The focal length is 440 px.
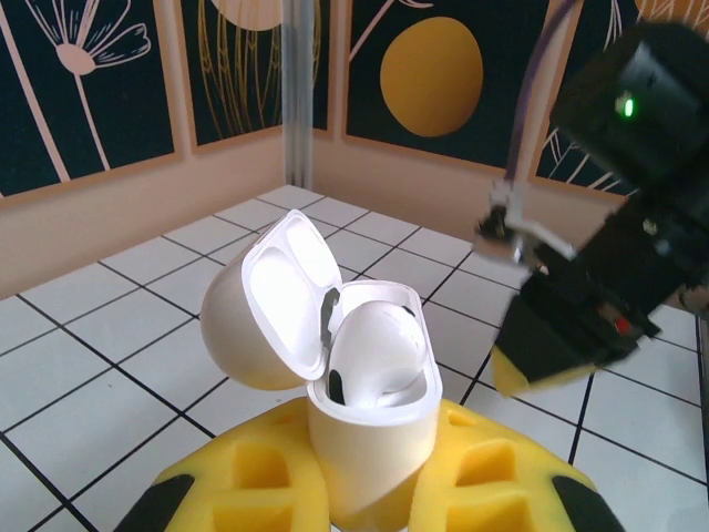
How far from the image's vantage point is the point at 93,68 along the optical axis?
52.4 cm

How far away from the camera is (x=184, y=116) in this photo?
2.145 feet

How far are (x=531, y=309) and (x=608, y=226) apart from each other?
2.71 inches

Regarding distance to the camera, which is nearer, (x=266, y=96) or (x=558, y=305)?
(x=558, y=305)

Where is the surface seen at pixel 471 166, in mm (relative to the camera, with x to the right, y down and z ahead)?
(197, -168, 725)

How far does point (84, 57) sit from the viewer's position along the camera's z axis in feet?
1.681

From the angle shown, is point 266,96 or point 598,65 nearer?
point 598,65

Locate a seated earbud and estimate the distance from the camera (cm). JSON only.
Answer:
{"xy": [377, 344], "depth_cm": 6.5}

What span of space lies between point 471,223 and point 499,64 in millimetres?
253

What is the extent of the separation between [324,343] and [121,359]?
1.428 ft

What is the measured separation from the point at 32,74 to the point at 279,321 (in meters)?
0.576

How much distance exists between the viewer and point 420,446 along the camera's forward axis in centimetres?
6.4

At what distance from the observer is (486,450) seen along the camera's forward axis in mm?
70

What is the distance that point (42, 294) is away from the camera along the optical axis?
1.701 feet

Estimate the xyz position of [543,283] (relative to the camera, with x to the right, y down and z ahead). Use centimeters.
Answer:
(12.1, 0.9, 27.6)

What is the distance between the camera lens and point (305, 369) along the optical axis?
6.3 centimetres

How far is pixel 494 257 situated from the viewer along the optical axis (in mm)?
322

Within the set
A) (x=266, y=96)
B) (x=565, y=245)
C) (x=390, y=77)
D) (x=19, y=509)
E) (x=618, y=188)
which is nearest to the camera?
(x=565, y=245)
